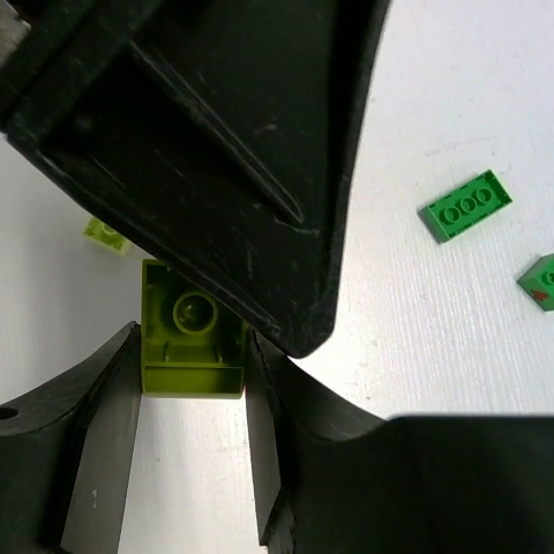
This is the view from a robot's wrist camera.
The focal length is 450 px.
Q1. Suppose someone pokes the dark green plate located at (468, 206) so it slides left in the picture; does it go toward the centre or away from the centre of the frame?
A1. toward the centre

Q2. A vertical line sweeps across the photo from right to left. Which does it reach last, the dark green sloped lego located at (553, 282) or the lime green lego located at (193, 329)?
A2. the lime green lego

Q3. If you rotated the image a full 360 degrees, which side of the lime green lego located at (193, 329) would the dark green sloped lego located at (553, 282) be on, left or right?
A3. right

Q4. Would a person facing the camera need to reach to their left to get the dark green plate located at (468, 206)?
A4. yes

